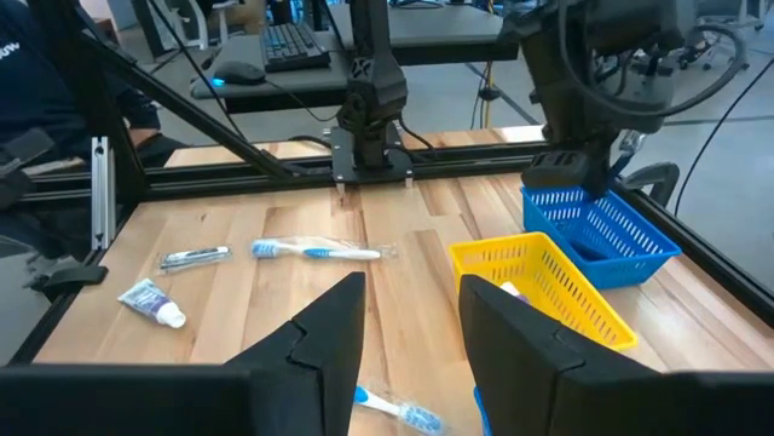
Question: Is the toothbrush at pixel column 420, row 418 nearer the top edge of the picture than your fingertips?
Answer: no

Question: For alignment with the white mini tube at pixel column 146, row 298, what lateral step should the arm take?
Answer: left by 0.262 m

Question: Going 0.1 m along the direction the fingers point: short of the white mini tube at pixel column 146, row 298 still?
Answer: yes

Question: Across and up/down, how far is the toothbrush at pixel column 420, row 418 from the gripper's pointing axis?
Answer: right by 0.018 m; down by 0.194 m

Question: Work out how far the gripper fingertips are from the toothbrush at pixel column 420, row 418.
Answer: about 0.237 m

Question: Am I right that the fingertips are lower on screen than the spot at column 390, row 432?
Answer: no

